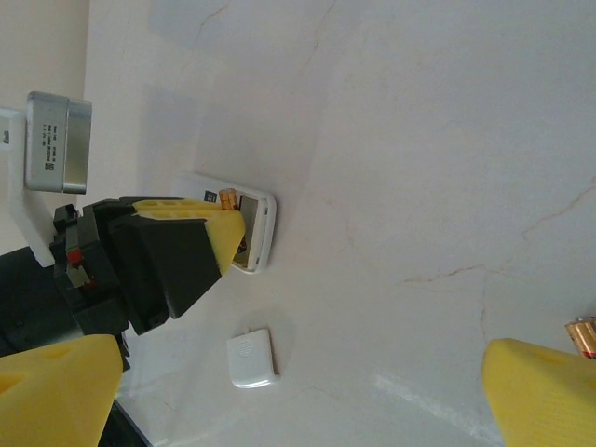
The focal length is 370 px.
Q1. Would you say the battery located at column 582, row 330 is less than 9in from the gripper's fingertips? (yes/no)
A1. yes

